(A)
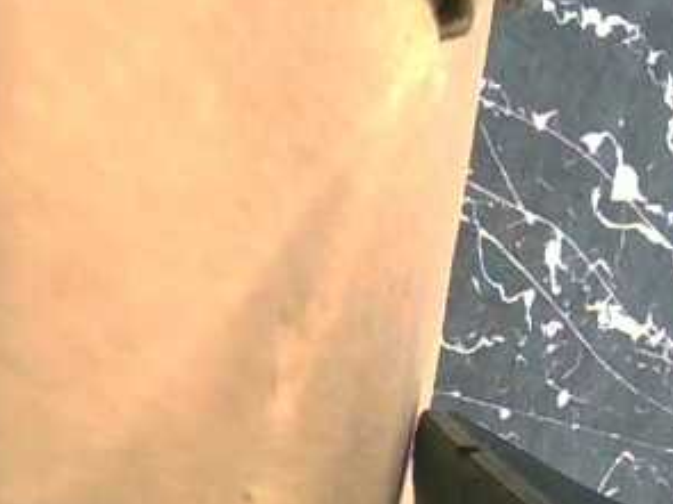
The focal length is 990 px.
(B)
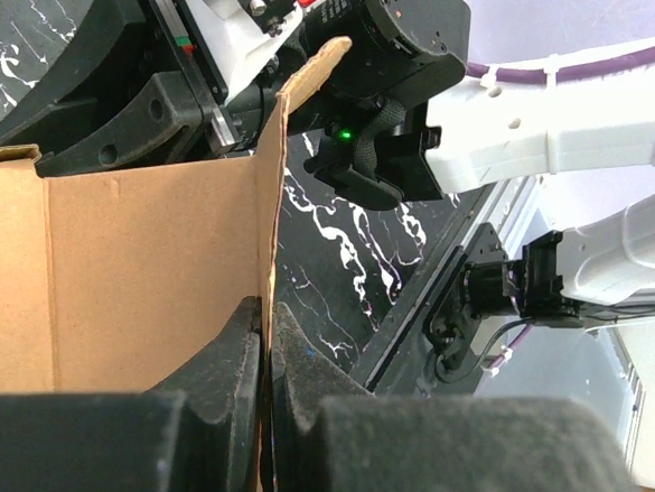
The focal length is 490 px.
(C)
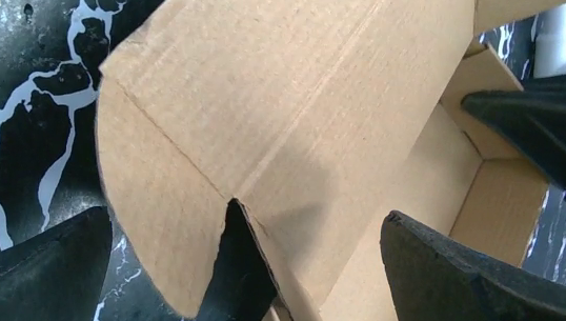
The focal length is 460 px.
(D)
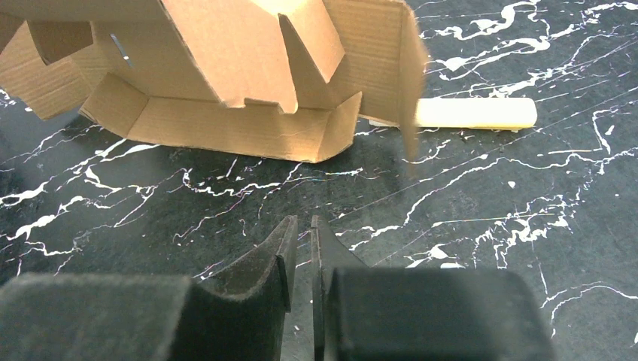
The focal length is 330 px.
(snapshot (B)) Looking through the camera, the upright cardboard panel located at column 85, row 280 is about 18.4 cm away.
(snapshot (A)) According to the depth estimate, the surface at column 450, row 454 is 13.1 cm from the camera.
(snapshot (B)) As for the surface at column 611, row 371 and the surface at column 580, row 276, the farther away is the surface at column 611, row 371.
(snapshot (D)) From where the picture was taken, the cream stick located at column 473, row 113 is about 23.8 cm away.
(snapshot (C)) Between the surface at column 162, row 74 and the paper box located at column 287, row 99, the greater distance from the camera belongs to the paper box located at column 287, row 99.
